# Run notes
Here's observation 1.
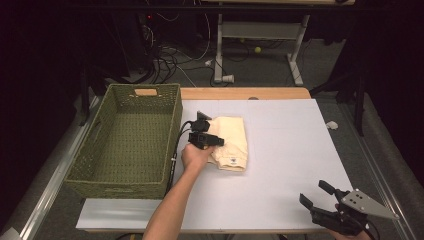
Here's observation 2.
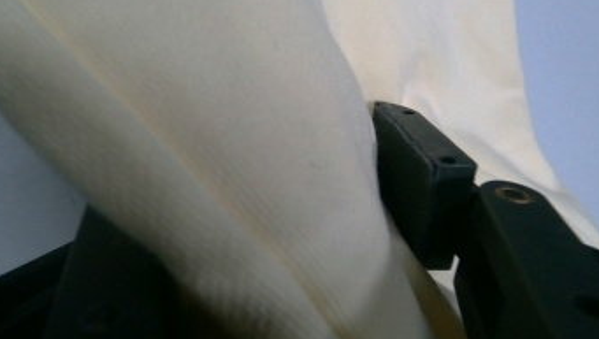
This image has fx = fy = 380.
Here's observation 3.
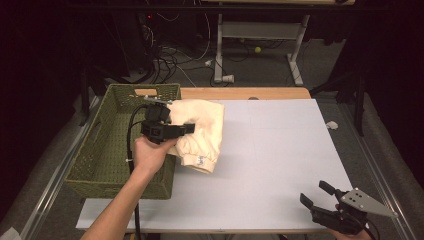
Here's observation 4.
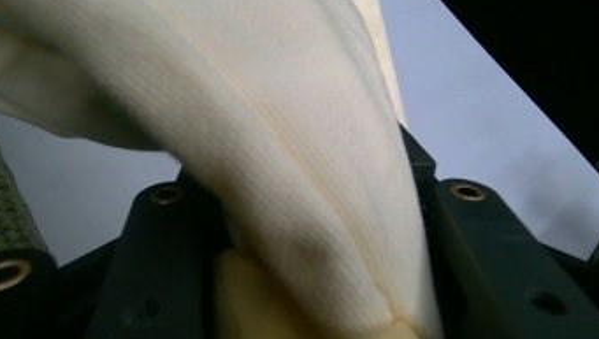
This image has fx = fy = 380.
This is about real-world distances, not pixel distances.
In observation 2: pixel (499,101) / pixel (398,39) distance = 6.2 centimetres
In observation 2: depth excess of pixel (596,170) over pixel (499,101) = 3.3 centimetres
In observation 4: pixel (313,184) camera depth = 6.4 centimetres
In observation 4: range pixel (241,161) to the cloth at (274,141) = 0.6 centimetres
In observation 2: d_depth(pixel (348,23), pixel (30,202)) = 3.8 centimetres
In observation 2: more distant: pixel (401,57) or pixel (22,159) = Pixel (401,57)
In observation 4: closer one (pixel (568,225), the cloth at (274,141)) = The cloth at (274,141)
